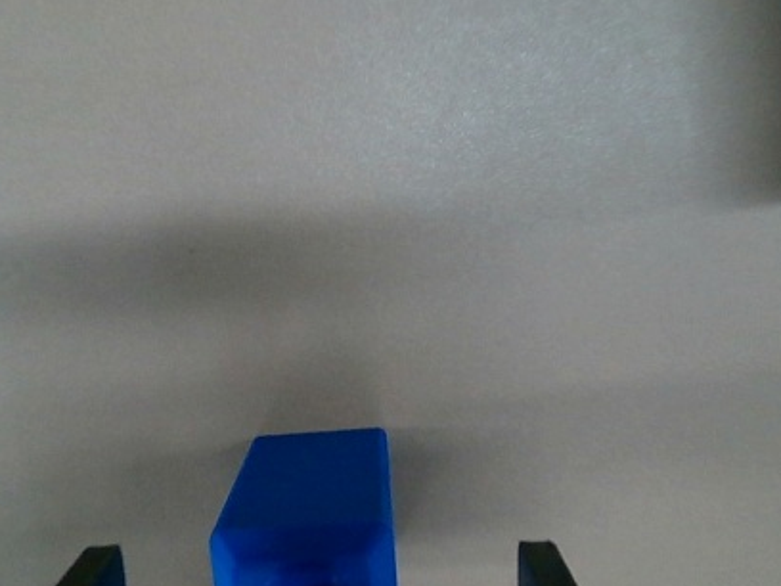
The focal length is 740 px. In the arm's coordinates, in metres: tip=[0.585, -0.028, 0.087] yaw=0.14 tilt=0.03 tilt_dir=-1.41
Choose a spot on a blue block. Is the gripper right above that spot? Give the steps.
Blue block: at (303, 535)
Going straight down, the gripper lands at: (346, 409)
Error right in the picture ≈ -0.007 m
Error up in the picture ≈ -0.010 m
Picture right, in the arm's axes = (cos(yaw), sin(yaw)) = (cos(0.14), sin(0.14)) = (0.990, 0.140)
Picture up, in the arm's axes = (-sin(yaw), cos(yaw)) = (-0.140, 0.990)
Move = error right · picture right + error up · picture up = -0.007 · (0.990, 0.140) + (-0.010) · (-0.140, 0.990) = (-0.006, -0.011) m
Target = tip + move = (0.585, -0.028) + (-0.006, -0.011) = (0.579, -0.039) m
Distance to move = √((-0.006)² + (-0.011)²) = 0.013 m
Lined up (within 0.02 m)? 0.013 < 0.02, so yes
